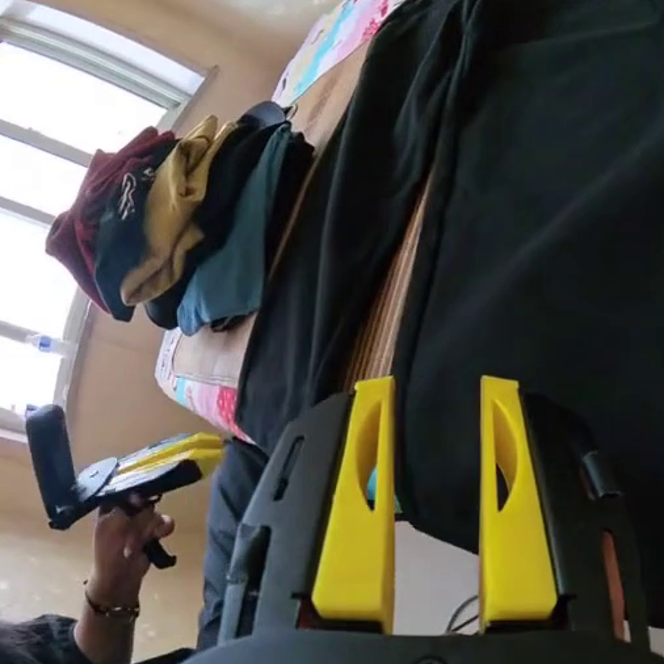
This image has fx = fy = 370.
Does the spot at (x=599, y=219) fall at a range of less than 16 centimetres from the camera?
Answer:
no
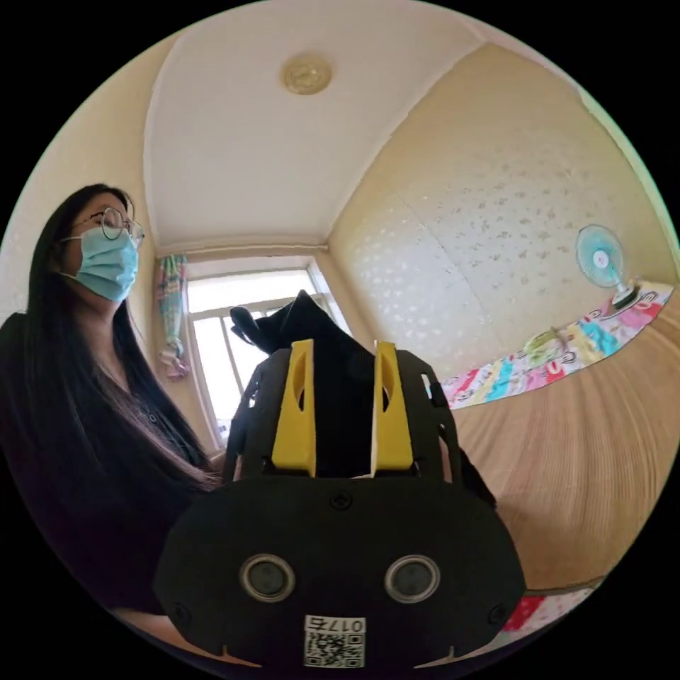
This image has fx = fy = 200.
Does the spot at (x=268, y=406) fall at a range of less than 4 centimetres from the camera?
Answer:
no
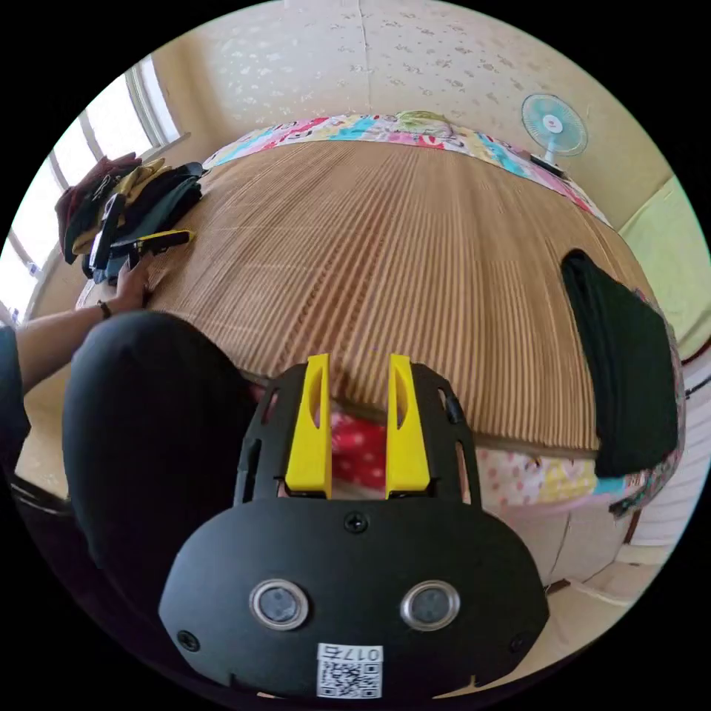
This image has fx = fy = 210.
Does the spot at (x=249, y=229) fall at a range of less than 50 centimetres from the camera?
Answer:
yes
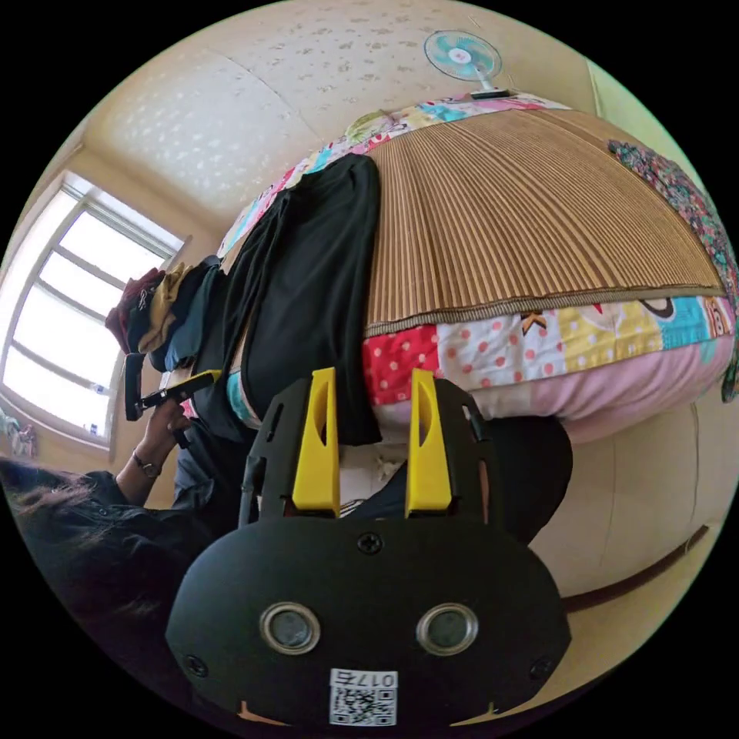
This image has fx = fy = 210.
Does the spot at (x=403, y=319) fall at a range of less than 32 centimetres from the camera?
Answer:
yes
